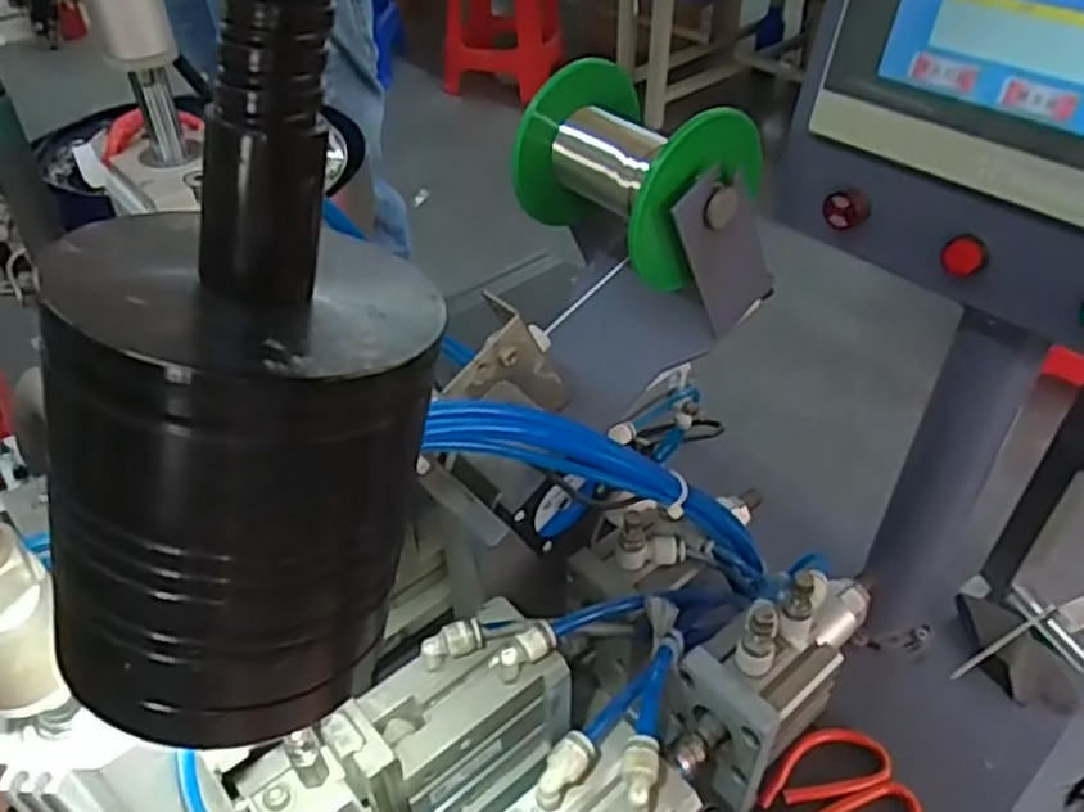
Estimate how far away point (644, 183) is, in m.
0.31
